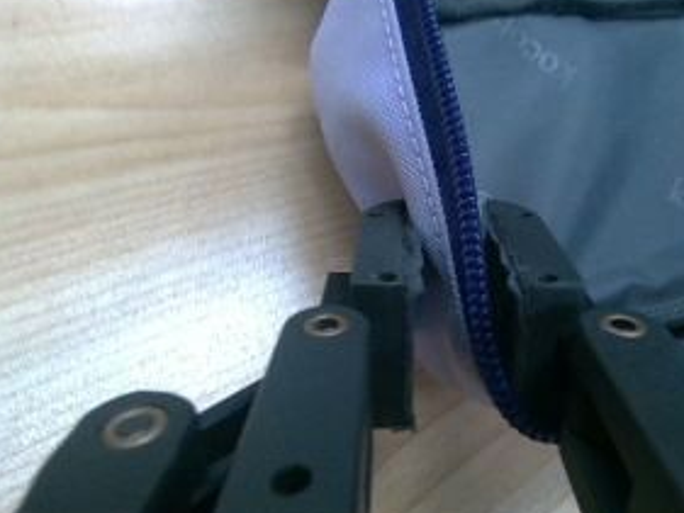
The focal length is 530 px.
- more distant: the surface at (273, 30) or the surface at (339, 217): The surface at (273, 30)
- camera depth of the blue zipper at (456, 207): 8.7 cm
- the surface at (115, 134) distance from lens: 13.2 cm
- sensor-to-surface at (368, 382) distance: 6.4 cm
